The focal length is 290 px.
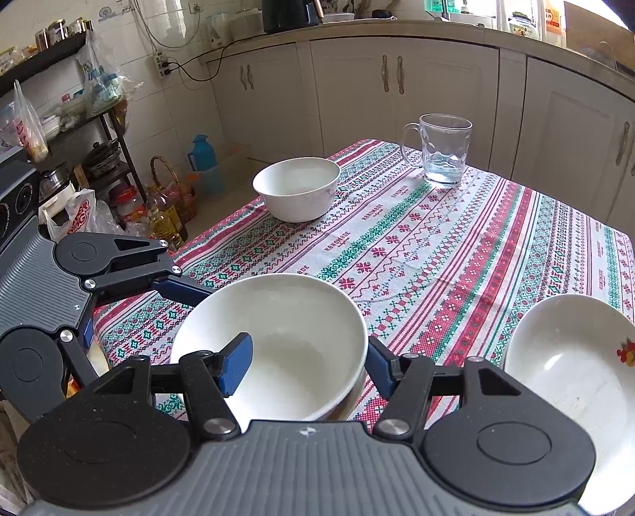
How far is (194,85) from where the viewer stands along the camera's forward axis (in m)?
1.414

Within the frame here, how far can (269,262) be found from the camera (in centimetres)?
32.6

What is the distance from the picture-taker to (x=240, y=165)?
163.8 centimetres

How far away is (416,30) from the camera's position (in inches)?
24.99

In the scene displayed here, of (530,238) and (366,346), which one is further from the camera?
(530,238)

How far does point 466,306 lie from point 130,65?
5.991 ft

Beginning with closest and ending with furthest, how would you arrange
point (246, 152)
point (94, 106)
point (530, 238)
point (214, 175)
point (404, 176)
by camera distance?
point (530, 238) → point (404, 176) → point (94, 106) → point (214, 175) → point (246, 152)

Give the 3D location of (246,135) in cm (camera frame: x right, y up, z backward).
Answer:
(-36.5, 82.1, -159.9)

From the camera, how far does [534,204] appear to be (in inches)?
13.48

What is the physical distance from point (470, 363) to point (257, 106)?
1631 millimetres

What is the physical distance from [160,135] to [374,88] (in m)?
1.226

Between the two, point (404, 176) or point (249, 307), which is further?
point (404, 176)

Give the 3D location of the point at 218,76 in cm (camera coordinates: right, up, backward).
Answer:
(-52.8, 117.0, -141.0)

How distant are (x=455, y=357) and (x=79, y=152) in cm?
176.0

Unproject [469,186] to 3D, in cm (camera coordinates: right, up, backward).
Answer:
(25.0, 13.4, -39.3)

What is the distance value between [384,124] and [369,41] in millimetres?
332

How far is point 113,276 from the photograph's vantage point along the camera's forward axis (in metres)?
0.152

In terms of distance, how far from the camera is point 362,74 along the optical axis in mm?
903

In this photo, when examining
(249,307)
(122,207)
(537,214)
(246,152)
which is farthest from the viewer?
(246,152)

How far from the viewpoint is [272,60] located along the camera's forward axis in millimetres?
1113

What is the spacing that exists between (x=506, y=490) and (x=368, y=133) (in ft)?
3.982

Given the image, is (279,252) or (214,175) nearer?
(279,252)

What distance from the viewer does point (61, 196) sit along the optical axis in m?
0.890
